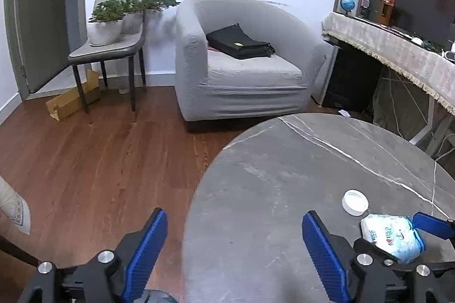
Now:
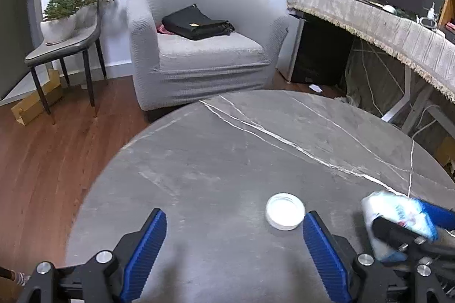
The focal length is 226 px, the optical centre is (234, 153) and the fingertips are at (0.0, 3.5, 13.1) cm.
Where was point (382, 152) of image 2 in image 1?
[413, 169]
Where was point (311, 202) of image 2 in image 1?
[369, 198]
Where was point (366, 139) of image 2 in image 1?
[401, 158]
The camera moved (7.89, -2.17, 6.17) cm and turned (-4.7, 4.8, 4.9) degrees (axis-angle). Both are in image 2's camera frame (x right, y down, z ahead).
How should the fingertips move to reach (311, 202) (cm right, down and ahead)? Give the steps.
Same point in image 1: (369, 198)
Lens distortion: too large to triangulate
Depth ≈ 19.2 cm
Right of the camera ≈ 7.0 cm
Down from the camera ≈ 4.4 cm
Offset = (right, down, depth) − fingertips = (7.0, 4.4, 19.2) − (0.0, 3.5, 13.1) = (7.0, 0.9, 6.1) cm
Is that point where the fingertips would close? no
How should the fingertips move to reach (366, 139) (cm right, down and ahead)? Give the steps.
Same point in image 1: (401, 158)
Lens distortion: large, but it has little effect on this depth
Without the rotation = (401, 158) rotated by (4.7, -4.8, -4.9) degrees = (373, 127)
Shift in y = 127 − 139 = -12 px
Pixels from centre = 127 − 153 = -26 px
Depth = (focal length × move down − pixels from centre × move ahead) ÷ shift = (226 × (-2.17) − (-26) × 6.17) ÷ (-12) = (-490.42 − (-160.42)) ÷ (-12) = -330 ÷ (-12) = 27.5 cm
Right of the camera ≈ 18.4 cm
Down from the camera ≈ -2.0 cm
Offset = (right, down, depth) − fingertips = (18.4, -2.0, 27.5) − (0.0, 3.5, 13.1) = (18.4, -5.5, 14.4) cm
Is that point where the fingertips would close? no
